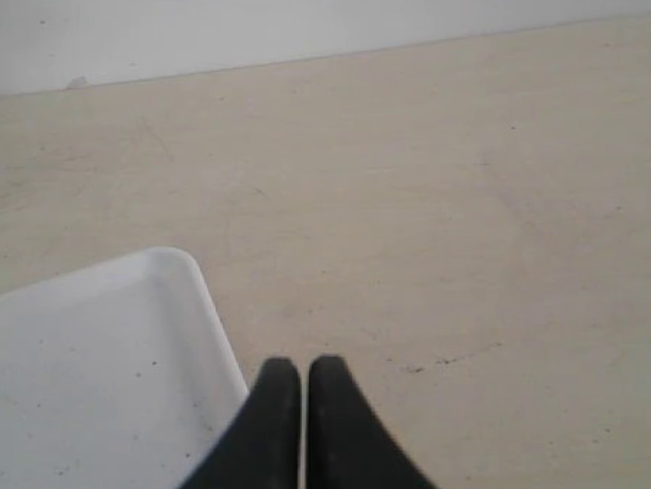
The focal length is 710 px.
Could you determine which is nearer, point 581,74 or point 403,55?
point 581,74

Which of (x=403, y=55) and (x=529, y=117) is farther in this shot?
(x=403, y=55)

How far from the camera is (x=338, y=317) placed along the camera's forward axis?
388mm

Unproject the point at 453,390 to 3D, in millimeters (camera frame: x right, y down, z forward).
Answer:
(60, 69, 341)

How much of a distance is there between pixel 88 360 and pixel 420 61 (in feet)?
1.336

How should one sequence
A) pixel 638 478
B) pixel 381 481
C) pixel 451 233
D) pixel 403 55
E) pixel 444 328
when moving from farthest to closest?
pixel 403 55, pixel 451 233, pixel 444 328, pixel 638 478, pixel 381 481

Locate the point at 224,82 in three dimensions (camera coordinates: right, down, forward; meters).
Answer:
(-0.094, -0.151, 0.655)

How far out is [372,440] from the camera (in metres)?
0.090

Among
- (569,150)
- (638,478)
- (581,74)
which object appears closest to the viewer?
(638,478)

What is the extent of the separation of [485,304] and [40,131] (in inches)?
16.88

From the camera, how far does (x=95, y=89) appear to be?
67.6 cm

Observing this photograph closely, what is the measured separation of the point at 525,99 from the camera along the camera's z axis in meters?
0.561

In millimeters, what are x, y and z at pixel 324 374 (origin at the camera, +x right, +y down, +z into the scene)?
(0, 20, 110)

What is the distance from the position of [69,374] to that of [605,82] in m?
0.451

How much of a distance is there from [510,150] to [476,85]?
4.26 inches

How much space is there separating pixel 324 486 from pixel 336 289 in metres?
0.315

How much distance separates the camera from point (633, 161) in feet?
1.559

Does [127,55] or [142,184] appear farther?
[127,55]

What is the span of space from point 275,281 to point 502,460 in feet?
0.547

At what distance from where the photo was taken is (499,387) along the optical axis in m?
0.339

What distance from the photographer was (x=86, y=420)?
351 mm

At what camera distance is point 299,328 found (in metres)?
0.384

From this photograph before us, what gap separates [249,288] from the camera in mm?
416
